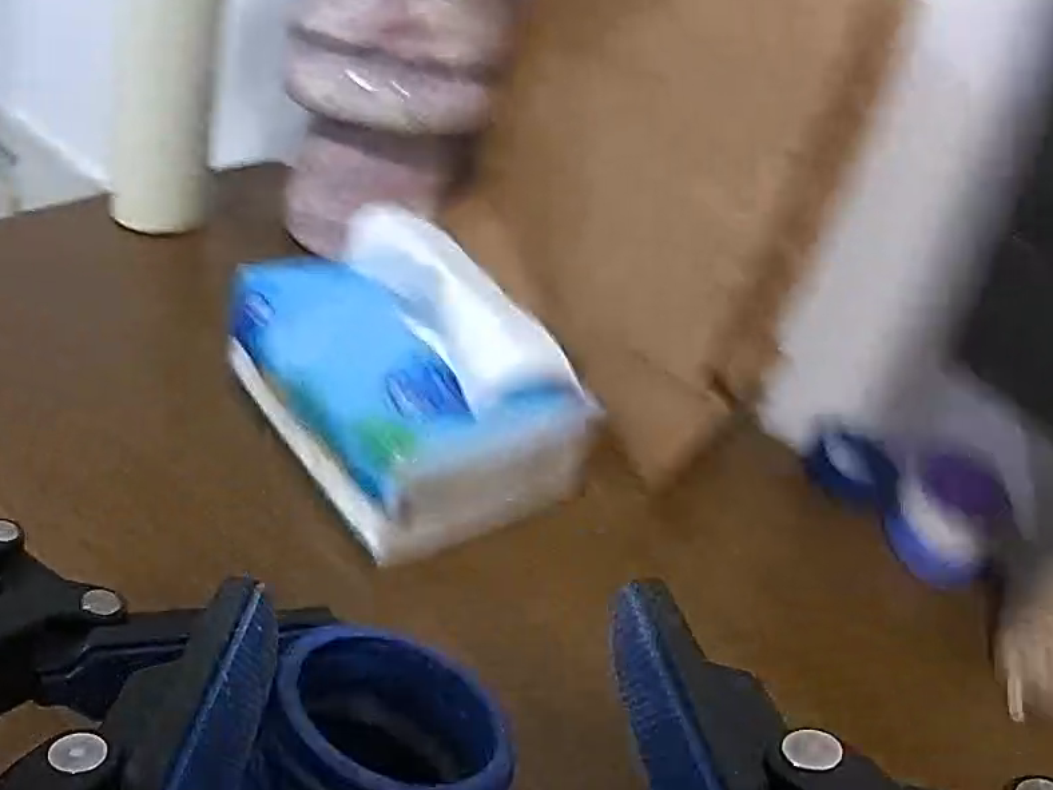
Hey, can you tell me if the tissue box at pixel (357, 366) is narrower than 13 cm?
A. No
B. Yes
B.
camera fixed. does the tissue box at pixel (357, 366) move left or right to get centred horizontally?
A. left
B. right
B.
